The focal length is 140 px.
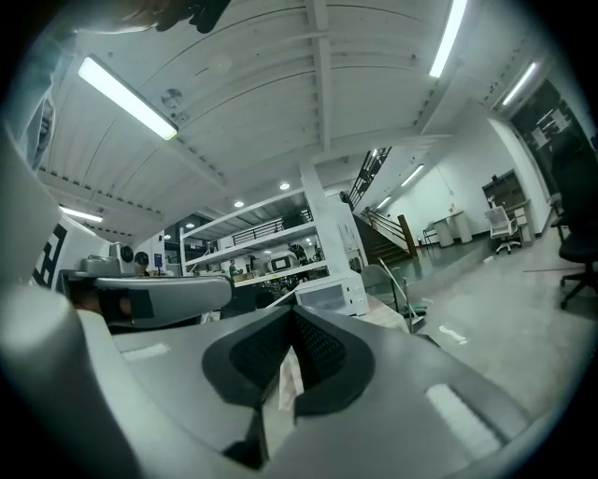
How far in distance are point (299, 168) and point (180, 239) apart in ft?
7.285

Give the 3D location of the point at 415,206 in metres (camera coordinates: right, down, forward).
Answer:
(3.797, -1.008, 3.642)

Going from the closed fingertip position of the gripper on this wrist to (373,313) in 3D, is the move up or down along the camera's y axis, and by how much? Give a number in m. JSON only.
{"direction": "down", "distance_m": 0.392}

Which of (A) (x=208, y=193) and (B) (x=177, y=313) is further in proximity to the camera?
(A) (x=208, y=193)

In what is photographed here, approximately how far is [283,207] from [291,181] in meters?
1.999

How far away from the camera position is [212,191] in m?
2.422

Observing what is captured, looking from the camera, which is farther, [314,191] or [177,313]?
[314,191]

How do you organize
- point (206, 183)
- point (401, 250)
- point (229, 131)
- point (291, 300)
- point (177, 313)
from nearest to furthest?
1. point (177, 313)
2. point (291, 300)
3. point (229, 131)
4. point (206, 183)
5. point (401, 250)

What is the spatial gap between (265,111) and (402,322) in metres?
2.329

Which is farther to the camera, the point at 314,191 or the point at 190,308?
the point at 314,191

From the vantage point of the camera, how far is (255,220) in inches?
80.63

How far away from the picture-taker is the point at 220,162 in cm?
195.7

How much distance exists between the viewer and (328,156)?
215.5cm

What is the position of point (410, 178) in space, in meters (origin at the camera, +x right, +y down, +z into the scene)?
(3.583, -1.865, 3.494)

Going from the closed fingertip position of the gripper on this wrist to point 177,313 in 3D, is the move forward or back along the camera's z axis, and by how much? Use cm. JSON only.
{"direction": "back", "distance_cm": 3.7}

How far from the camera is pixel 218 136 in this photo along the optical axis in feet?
4.950

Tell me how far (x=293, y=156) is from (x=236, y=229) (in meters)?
1.536

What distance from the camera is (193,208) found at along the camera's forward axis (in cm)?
249.8

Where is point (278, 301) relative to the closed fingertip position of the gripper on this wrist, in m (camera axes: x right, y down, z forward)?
(-0.075, 0.259, 0.547)

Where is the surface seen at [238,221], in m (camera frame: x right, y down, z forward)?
(-0.789, -0.232, 1.870)

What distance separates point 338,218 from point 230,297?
3.889 meters

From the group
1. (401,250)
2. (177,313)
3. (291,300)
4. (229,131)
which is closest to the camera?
(177,313)

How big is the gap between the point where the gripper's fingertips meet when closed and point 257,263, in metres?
1.771

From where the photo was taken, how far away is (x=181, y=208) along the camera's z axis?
251.9 centimetres

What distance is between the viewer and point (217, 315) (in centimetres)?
141.9

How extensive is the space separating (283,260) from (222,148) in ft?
5.996

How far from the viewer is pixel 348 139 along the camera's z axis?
2.048m
